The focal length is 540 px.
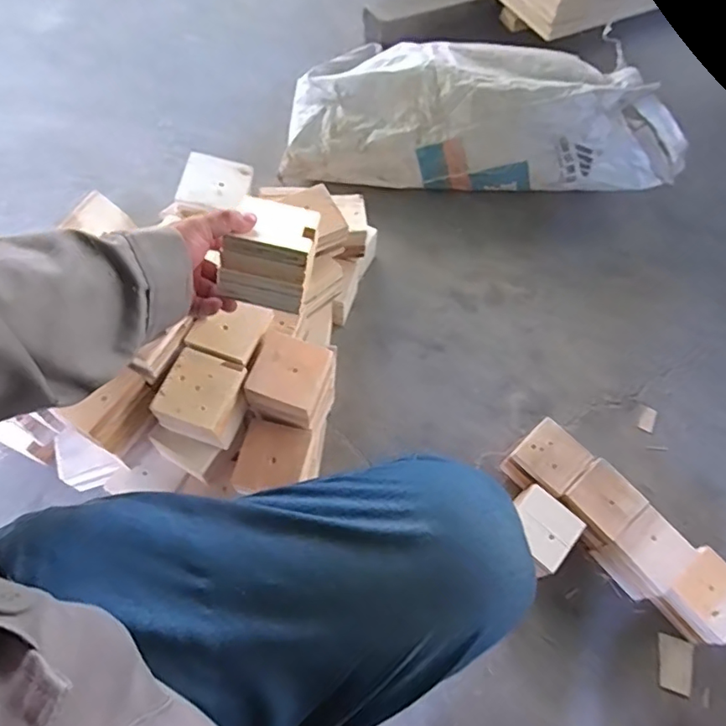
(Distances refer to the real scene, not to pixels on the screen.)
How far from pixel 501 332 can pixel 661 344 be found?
31.1 cm

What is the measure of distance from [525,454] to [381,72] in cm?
85.3

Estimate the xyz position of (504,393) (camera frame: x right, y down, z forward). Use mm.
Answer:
(252, 55, 958)

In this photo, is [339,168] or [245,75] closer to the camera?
[339,168]

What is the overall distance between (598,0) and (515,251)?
2.651ft

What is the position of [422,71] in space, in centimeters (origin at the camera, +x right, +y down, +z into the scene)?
(12.4, -61.1, 112.6)

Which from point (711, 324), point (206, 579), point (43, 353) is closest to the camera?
point (206, 579)

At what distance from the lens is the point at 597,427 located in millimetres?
928

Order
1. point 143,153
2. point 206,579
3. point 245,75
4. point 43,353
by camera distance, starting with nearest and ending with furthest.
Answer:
1. point 206,579
2. point 43,353
3. point 143,153
4. point 245,75

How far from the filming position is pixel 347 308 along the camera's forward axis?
1.008 m

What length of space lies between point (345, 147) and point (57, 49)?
81.6 cm

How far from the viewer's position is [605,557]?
777mm

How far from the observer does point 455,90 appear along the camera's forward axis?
1.109 m

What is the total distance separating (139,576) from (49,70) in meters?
1.390

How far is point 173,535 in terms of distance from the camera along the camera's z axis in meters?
0.366

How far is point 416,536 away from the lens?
351 mm

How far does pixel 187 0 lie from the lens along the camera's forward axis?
1.569 metres

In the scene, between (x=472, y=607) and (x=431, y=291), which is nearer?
(x=472, y=607)

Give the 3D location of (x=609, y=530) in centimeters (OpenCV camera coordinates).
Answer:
(35.6, 24.2, 77.8)

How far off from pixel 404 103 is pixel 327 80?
0.577 ft

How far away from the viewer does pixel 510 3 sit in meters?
1.430

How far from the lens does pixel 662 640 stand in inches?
30.87

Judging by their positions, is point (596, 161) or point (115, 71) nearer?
point (596, 161)
